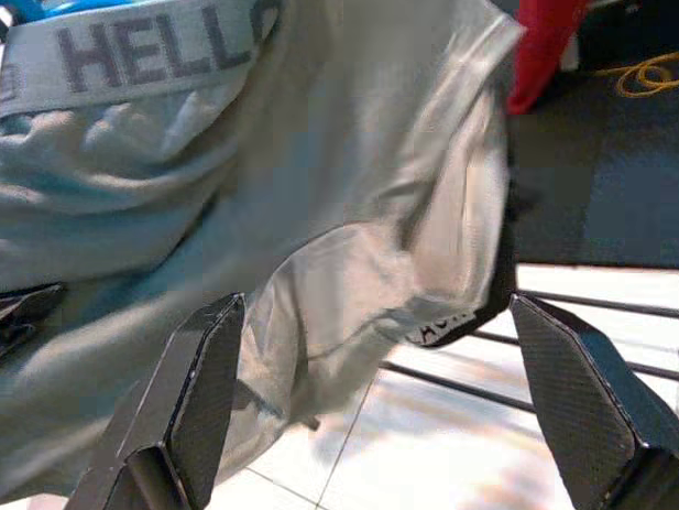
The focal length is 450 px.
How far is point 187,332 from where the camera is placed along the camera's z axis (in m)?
0.09

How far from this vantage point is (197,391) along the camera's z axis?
7.6 cm

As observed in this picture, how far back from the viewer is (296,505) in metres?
0.82

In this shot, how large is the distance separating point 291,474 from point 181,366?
87.8cm

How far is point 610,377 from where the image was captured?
0.253ft

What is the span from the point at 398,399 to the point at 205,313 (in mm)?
824

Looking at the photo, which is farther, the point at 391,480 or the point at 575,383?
the point at 391,480

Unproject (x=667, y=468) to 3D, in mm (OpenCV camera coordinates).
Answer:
(50, 32, 67)

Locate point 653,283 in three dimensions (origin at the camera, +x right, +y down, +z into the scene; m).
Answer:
(0.558, 0.051, 0.784)

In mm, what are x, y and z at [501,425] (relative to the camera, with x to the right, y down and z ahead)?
(280, 296, 770)

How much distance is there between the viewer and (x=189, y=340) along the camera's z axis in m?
0.08

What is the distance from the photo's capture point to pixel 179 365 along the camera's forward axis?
0.255 feet

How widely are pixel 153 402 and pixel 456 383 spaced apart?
0.83 meters

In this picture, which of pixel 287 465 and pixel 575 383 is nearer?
pixel 575 383

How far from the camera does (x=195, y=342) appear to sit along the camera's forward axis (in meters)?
0.08

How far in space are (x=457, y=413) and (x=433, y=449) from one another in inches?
3.05

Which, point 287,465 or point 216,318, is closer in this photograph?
point 216,318

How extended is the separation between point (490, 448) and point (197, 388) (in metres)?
0.80

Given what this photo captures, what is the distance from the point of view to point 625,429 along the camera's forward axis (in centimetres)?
6.9

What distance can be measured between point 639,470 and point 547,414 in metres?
0.03

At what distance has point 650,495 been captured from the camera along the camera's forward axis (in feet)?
0.23
